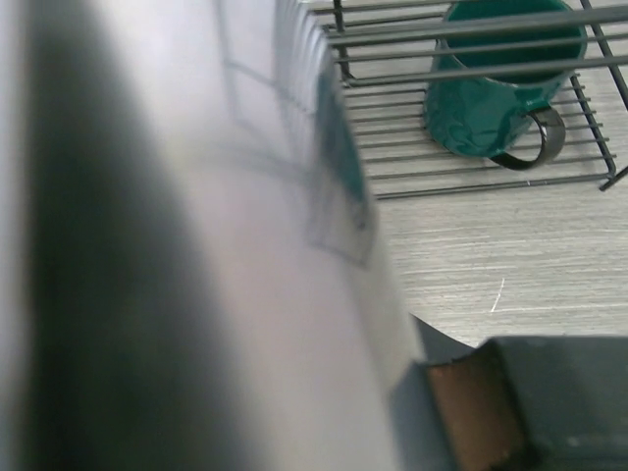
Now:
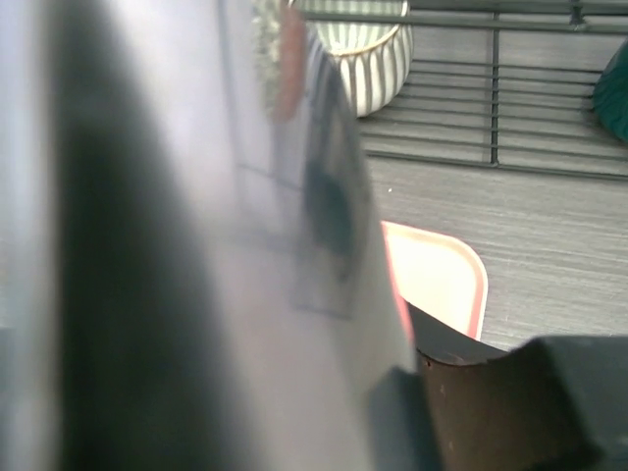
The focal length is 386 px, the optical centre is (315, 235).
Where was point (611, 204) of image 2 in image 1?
[459, 215]
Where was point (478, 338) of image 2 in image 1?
[355, 379]
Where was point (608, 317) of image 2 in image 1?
[472, 327]
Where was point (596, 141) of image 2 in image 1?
[436, 156]
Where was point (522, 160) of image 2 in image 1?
[373, 187]
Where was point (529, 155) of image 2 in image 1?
[379, 181]
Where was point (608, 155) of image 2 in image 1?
[449, 168]
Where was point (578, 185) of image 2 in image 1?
[428, 202]
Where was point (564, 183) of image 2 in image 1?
[415, 202]
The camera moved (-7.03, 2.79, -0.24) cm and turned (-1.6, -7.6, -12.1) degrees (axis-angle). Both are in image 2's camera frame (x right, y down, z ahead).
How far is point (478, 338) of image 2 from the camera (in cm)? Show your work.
In image 1: (355, 379)
Lens distortion: small
Corrected for the turn = (355, 379) rotated by (1.6, 7.6, 12.1) degrees = (376, 380)
Disparity in x = 376 − 478 = -102 px
Pixels from centre = 376 − 315 = 61 px
Depth = (focal length × move right − pixels from centre × move ahead) / disparity = (386 × (-7.03) − 61 × (-0.24)) / (-102) = (-2713.58 − (-14.64)) / (-102) = -2698.94 / (-102) = 26.5 cm
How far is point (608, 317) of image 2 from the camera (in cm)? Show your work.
In image 1: (472, 327)
Lens distortion: small
Corrected for the turn = (472, 327) rotated by (1.6, 7.6, 12.1) degrees = (510, 359)
Disparity in x = 510 − 608 = -98 px
Pixels from centre = 510 − 315 = 195 px
Depth = (focal length × move right − pixels from centre × move ahead) / disparity = (386 × (-7.03) − 195 × (-0.24)) / (-98) = (-2713.58 − (-46.8)) / (-98) = -2666.78 / (-98) = 27.2 cm
